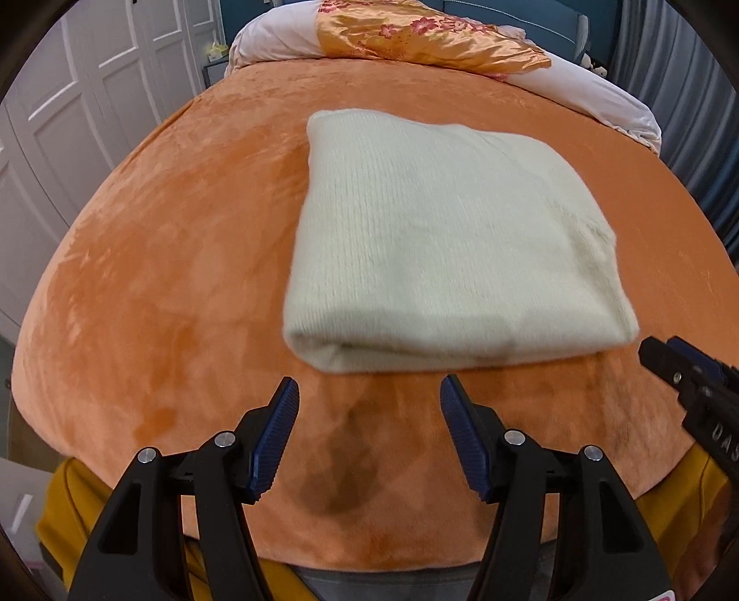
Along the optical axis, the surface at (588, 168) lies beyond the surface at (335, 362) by 192 millimeters.
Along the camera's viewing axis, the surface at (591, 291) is 151 millimeters out.
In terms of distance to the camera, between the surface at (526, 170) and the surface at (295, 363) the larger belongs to the surface at (526, 170).
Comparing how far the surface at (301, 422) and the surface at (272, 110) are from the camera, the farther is the surface at (272, 110).
